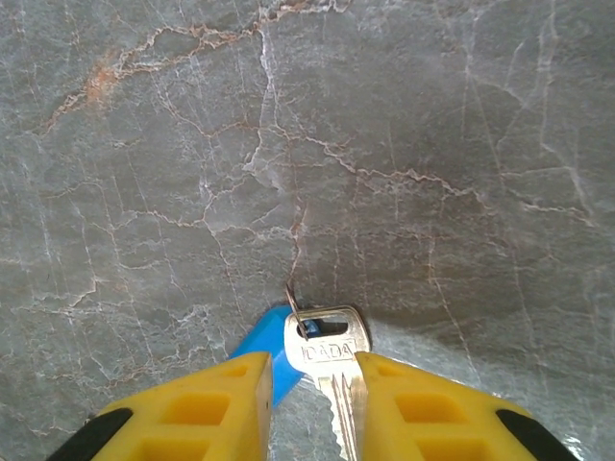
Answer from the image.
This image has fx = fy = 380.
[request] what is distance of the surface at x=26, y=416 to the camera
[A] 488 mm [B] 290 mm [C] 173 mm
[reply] C
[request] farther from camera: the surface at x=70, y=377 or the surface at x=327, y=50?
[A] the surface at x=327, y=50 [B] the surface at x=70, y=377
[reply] B
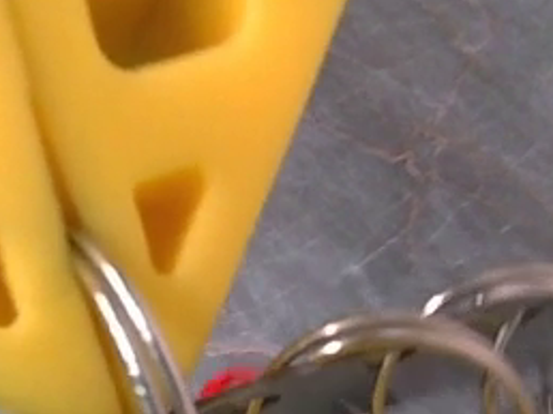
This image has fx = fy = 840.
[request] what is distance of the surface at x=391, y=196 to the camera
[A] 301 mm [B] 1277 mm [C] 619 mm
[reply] A
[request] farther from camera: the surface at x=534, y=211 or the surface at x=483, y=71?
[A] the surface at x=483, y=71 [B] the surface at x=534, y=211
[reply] A
